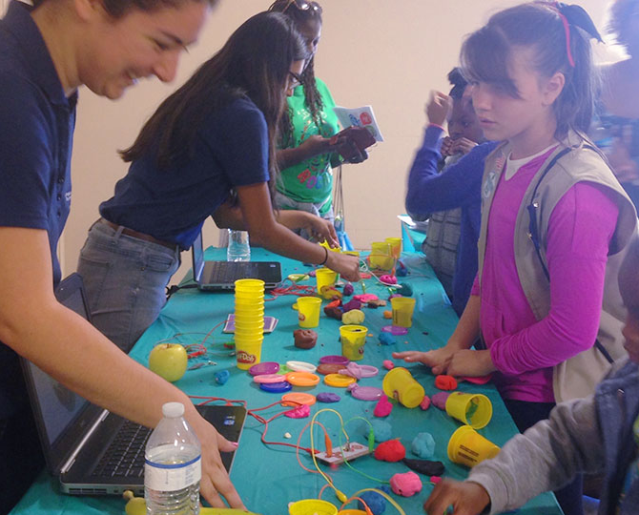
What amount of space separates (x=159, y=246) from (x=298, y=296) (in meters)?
0.50

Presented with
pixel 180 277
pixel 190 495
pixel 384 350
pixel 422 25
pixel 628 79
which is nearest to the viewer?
pixel 190 495

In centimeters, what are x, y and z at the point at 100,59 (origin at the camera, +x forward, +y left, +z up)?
(107, 33, 30)

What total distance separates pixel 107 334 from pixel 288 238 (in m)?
0.61

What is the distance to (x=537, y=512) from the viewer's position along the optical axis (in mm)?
1175

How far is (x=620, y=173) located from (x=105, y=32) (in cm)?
177

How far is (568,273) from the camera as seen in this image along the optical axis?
1.45 metres

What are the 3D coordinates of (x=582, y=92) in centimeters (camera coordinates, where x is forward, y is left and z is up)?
(159, -56, 35)

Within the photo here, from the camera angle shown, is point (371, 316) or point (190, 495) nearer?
point (190, 495)

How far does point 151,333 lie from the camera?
197 cm

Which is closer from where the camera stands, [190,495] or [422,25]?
[190,495]

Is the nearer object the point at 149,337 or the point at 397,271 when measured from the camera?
the point at 149,337

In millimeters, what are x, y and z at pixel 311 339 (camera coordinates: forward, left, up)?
(1858, 22, -207)

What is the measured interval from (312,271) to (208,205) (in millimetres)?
660

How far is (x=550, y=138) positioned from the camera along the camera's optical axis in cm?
161

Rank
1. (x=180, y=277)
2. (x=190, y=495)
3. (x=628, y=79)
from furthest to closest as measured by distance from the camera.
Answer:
(x=180, y=277), (x=628, y=79), (x=190, y=495)

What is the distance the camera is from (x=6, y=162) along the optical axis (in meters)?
0.90

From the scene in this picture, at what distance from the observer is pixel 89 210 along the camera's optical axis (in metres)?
4.09

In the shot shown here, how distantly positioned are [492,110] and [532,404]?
65 centimetres

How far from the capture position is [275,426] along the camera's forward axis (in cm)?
142

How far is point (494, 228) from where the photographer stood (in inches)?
65.7

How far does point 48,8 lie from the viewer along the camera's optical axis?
107 cm
